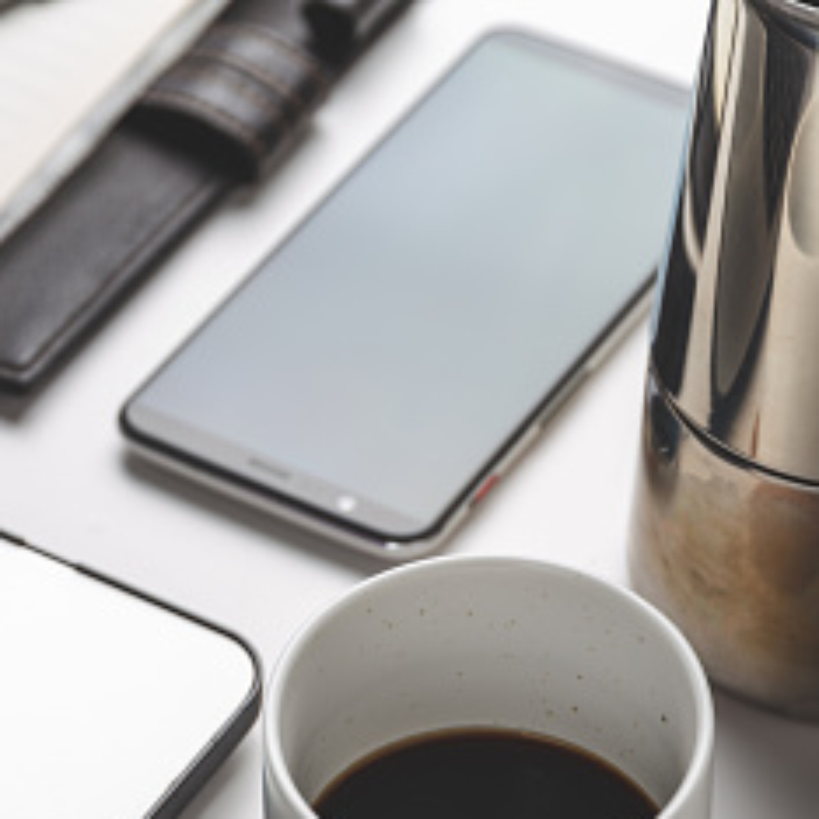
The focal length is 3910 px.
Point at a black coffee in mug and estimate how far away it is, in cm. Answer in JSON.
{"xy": [484, 803], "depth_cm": 71.7}
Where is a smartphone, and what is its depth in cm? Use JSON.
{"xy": [428, 299], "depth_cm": 87.3}
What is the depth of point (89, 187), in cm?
91.2
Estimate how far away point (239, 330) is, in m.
0.87
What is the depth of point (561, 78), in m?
0.92
